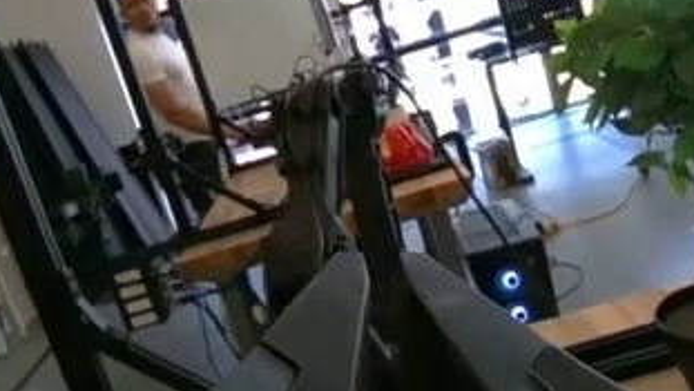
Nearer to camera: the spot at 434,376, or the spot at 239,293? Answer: spot at 434,376
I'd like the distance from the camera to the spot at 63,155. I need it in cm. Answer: 292
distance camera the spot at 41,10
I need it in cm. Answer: 305
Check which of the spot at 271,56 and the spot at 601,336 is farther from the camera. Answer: spot at 271,56
